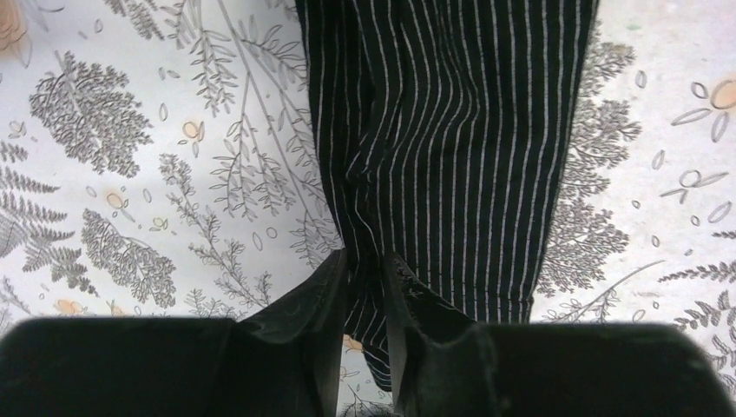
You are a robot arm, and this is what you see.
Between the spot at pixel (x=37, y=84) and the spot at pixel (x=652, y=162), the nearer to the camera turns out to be the spot at pixel (x=652, y=162).
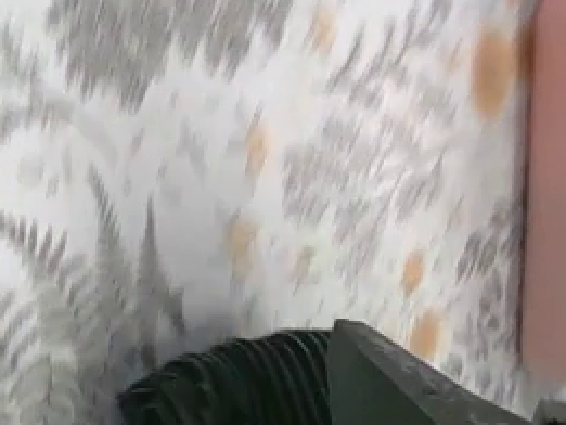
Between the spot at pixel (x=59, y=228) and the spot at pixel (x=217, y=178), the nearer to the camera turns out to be the spot at pixel (x=59, y=228).
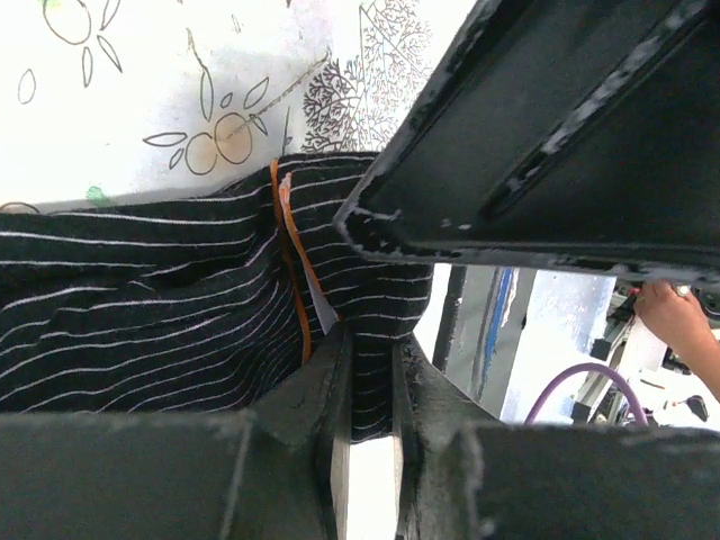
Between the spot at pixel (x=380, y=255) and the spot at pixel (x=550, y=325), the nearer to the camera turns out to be the spot at pixel (x=380, y=255).
